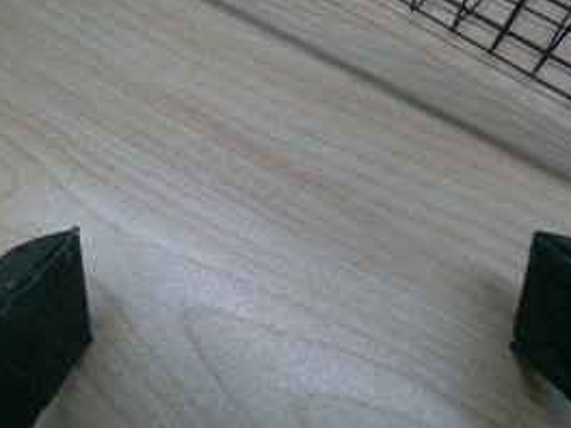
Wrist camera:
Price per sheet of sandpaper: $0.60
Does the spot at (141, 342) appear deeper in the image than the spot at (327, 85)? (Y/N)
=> N
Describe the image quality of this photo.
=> Soft and somewhat grainy.
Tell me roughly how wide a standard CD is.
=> A standard CD is about 12 centimetres across.
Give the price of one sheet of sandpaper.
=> $0.60 per sheet
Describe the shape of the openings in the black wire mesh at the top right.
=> The openings in the mesh are four-sided, like a grid.
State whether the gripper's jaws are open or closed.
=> The gripper's jaws are open, with a wide gap between them.
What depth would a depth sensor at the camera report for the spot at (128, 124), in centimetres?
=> 12.1
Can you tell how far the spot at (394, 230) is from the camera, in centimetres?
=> 10.9
